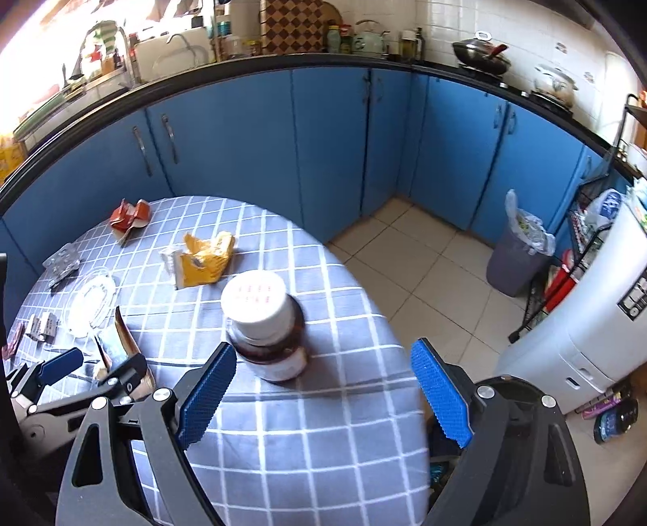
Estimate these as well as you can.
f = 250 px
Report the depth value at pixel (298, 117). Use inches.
23.0 inches, roughly.
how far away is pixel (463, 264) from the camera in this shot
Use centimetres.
Maybe 102.6 centimetres.
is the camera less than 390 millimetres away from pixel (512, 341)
nope
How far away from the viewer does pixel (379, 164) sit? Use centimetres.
102.5 centimetres.
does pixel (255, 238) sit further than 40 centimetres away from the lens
nope
